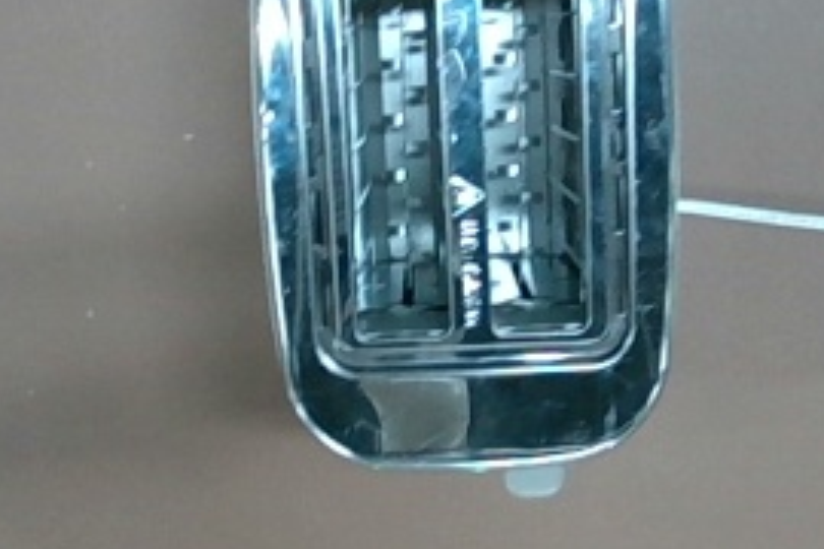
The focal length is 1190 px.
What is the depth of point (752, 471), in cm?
63.9
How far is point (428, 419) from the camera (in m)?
0.453
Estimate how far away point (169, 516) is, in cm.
65.5
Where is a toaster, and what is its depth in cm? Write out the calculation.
Location: (471, 172)
Edges: (259, 141), (668, 130)
Size in pixels = sqrt((668 - 259)^2 + (141 - 130)^2) = 409 px
Real size: about 15.2 cm
Depth = focal length * real size / size in pixels = 1190 * 15.2 / 409 = 44.2 cm
